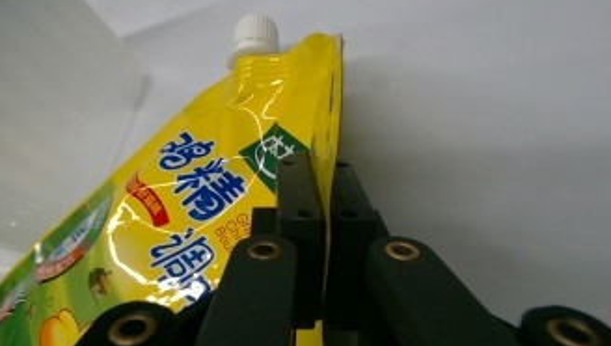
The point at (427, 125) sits 14.2 cm from the camera.
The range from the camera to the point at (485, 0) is 15.7 cm.
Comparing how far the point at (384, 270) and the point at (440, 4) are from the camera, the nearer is the point at (384, 270).
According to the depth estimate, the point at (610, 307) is 9.8 cm from the camera.
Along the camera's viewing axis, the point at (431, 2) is 16.9 cm out.
